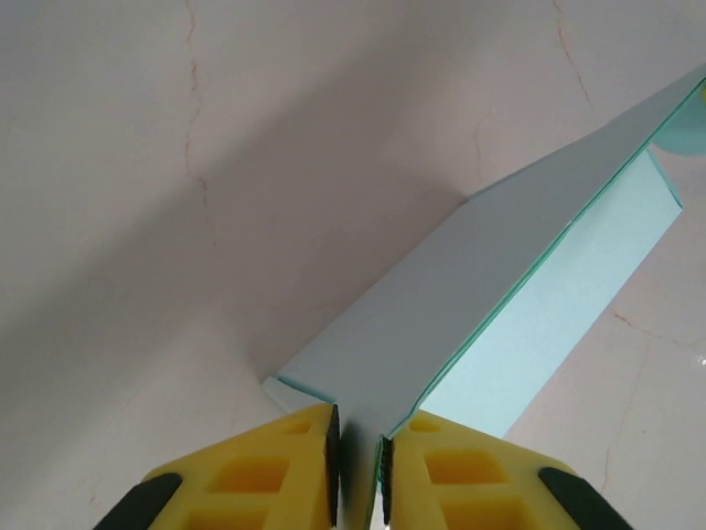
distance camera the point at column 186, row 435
187 millimetres or so.
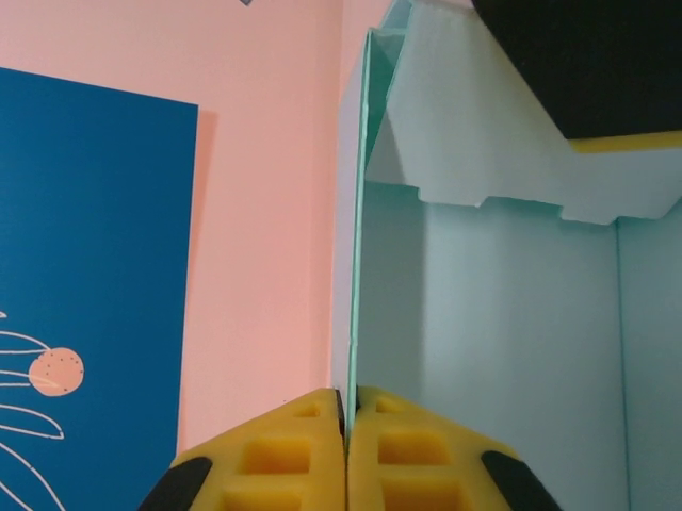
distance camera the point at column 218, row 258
369 millimetres or so.
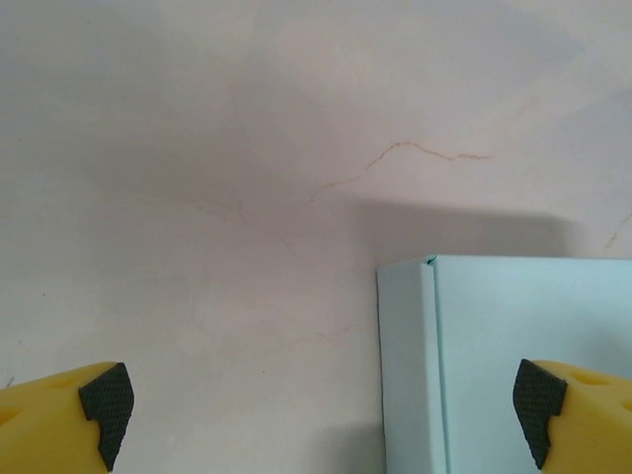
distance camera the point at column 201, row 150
175 millimetres or so.
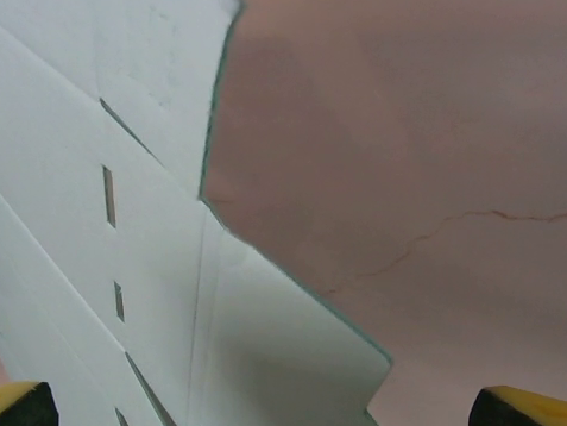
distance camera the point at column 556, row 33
286 millimetres or so.
